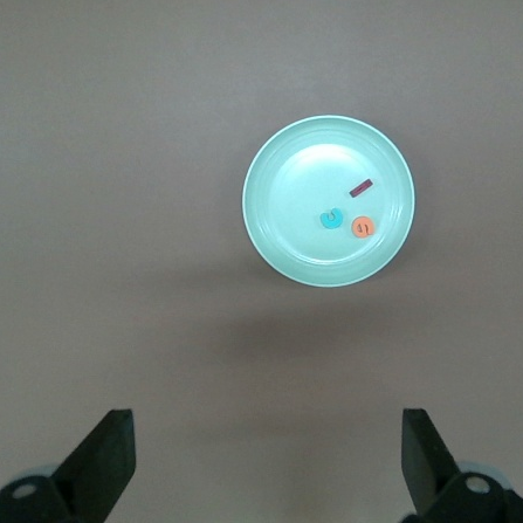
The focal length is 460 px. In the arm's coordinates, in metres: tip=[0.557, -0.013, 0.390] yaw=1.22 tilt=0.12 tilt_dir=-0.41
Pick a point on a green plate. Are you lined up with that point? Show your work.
Green plate: pixel (295, 232)
Where the gripper would land: (291, 232)
Gap right in the picture ≈ 0.004 m
Gap up in the picture ≈ -0.001 m
Picture right, in the arm's axes = (cos(yaw), sin(yaw)) = (cos(1.22), sin(1.22)) = (0.344, 0.939)
Picture up, in the arm's axes = (-sin(yaw), cos(yaw)) = (-0.939, 0.344)
Move = gap right × picture right + gap up × picture up = 0.004 × (0.344, 0.939) + (-0.001) × (-0.939, 0.344) = (0.002, 0.003) m
New position = tip + move = (0.557, -0.013) + (0.002, 0.003) = (0.559, -0.010) m
Distance to move = √(0.002² + 0.003²) = 0.004 m
Lined up (within 0.02 m)? 0.004 < 0.02, so yes
